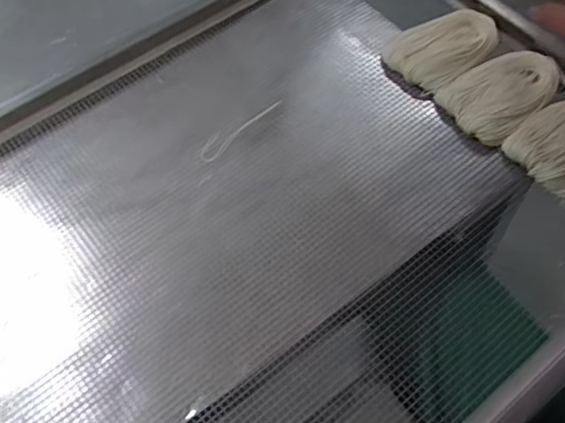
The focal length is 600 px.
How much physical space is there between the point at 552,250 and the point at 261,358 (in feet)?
3.36

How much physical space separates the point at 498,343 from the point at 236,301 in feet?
0.82

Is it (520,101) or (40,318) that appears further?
(520,101)

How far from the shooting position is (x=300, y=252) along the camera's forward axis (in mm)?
611

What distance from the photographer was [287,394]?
53.4 cm

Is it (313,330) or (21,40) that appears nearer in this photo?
(313,330)

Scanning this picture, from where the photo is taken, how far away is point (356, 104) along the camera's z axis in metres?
0.70

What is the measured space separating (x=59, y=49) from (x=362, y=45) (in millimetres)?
393

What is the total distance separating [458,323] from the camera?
1.873 ft

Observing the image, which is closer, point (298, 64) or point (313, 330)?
point (313, 330)

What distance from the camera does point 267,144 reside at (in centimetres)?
67.5

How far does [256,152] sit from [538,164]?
1.005 feet

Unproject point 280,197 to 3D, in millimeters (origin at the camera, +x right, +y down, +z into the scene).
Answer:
(-2, -15, 646)

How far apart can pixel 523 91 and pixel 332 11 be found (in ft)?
0.94

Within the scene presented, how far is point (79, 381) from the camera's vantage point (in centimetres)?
54.9

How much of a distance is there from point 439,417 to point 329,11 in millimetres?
566

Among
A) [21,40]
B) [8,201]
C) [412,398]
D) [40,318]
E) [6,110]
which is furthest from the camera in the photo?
[21,40]

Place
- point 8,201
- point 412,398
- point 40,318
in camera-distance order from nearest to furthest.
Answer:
point 412,398 → point 40,318 → point 8,201

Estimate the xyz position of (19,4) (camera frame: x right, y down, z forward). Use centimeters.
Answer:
(-35.7, -28.1, 81.6)

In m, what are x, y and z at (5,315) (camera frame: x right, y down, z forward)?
(-0.270, 0.102, 0.588)

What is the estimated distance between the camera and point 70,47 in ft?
2.54

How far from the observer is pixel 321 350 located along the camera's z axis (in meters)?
0.55

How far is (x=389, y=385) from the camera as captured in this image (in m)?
0.54
